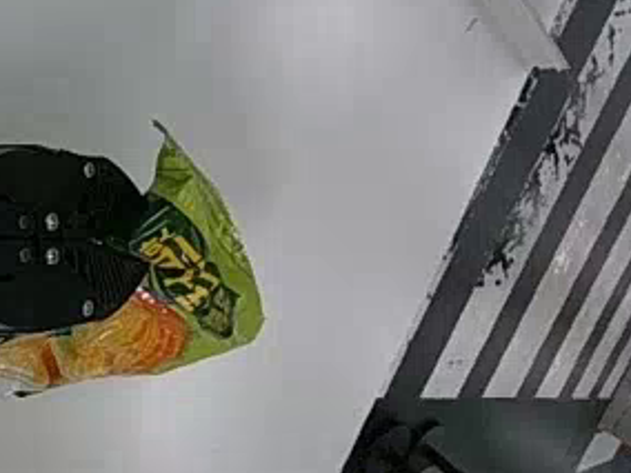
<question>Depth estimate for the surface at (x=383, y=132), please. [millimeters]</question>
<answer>454 mm</answer>
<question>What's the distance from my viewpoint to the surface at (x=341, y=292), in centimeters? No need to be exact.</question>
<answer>50 cm</answer>
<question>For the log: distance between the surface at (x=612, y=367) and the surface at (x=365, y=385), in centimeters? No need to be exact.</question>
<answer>531 cm</answer>
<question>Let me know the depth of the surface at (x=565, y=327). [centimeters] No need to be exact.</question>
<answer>349 cm</answer>
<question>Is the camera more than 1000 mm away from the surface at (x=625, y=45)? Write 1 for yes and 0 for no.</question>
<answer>1</answer>
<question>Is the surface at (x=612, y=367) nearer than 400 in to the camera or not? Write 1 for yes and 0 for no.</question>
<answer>1</answer>
